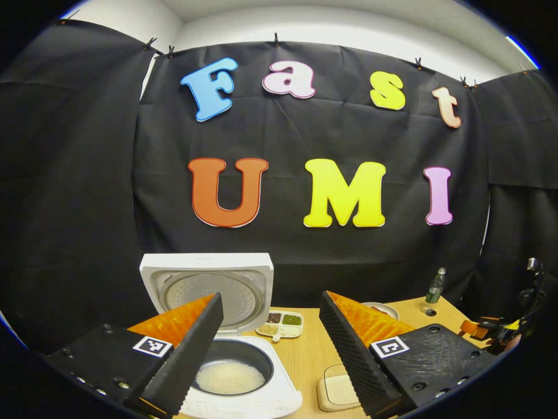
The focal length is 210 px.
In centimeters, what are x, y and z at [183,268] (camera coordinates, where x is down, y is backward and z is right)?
(10.5, -29.5, -15.0)

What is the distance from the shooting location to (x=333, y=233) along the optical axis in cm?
82.8

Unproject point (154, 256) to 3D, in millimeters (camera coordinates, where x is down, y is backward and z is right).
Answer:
(91, -301, -209)

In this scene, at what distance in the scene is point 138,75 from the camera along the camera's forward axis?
589 millimetres

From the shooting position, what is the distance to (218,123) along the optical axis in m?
0.771

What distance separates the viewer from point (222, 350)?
0.381 meters

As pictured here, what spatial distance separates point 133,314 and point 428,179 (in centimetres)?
147.6

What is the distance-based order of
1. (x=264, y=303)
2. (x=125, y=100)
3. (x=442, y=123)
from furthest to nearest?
(x=442, y=123), (x=125, y=100), (x=264, y=303)

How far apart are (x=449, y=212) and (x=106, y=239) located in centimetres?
145.1

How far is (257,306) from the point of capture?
1.245 ft

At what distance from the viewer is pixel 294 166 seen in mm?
799

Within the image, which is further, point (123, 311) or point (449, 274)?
point (449, 274)

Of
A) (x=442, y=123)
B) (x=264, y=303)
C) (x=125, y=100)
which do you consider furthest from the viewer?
(x=442, y=123)

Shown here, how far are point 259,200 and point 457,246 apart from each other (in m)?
0.979

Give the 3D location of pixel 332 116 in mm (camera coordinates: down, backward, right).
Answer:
(-431, -764, 218)

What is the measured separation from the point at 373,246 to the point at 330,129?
57.5 centimetres

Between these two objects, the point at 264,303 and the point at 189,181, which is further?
the point at 189,181

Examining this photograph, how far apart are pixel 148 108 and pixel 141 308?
1031 mm

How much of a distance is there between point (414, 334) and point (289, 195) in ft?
2.482

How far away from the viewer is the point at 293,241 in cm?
82.9

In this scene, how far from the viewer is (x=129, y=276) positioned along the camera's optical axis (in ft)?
2.252

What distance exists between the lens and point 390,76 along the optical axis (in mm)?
696
